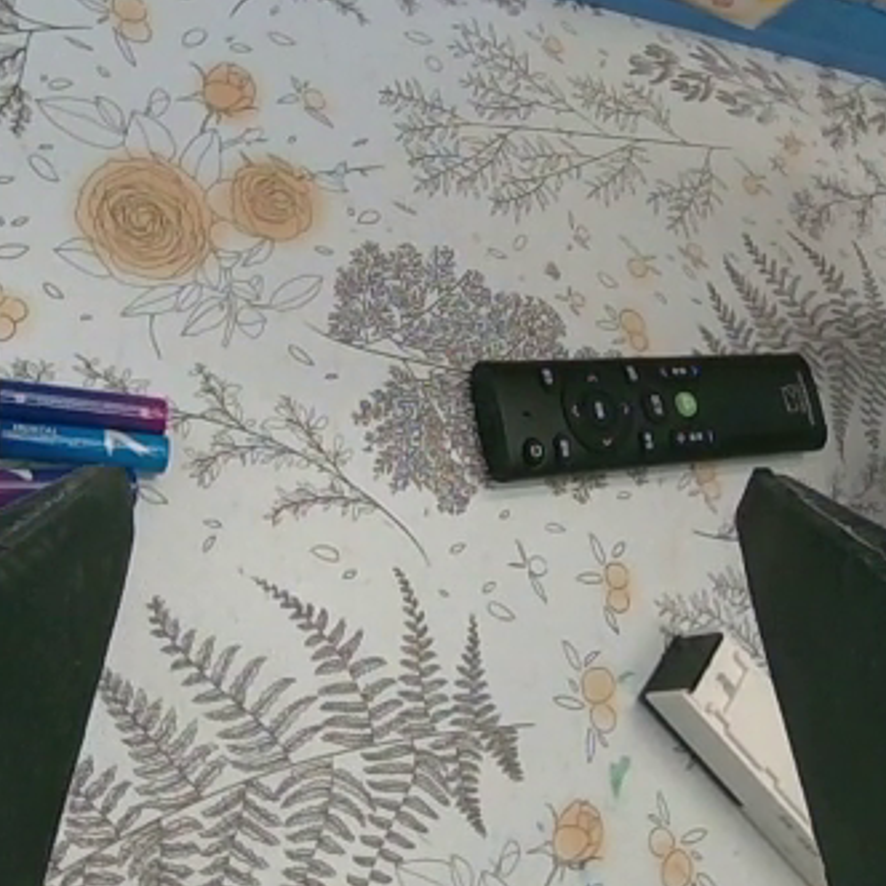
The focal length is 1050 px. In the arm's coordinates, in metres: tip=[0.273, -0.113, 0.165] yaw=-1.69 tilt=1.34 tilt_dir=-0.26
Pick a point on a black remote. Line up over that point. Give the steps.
Black remote: at (553, 414)
Going straight down, the gripper lands at: (140, 645)
Error right in the image ≈ 0.117 m
Error up in the image ≈ 0.082 m
Image right, in the arm's axes = (cos(yaw), sin(yaw)) = (cos(-1.69), sin(-1.69)) = (-0.119, -0.993)
Image up, in the arm's axes = (-sin(yaw), cos(yaw)) = (0.993, -0.119)
Move = error right × image right + error up × image up = 0.117 × (-0.119, -0.993) + 0.082 × (0.993, -0.119) = (0.068, -0.126) m
New position = tip + move = (0.273, -0.113) + (0.068, -0.126) = (0.341, -0.239) m
Length of the move = √(0.068² + (-0.126)²) = 0.143 m
Already lined up (within 0.02 m)? 0.143 ≥ 0.02, so no
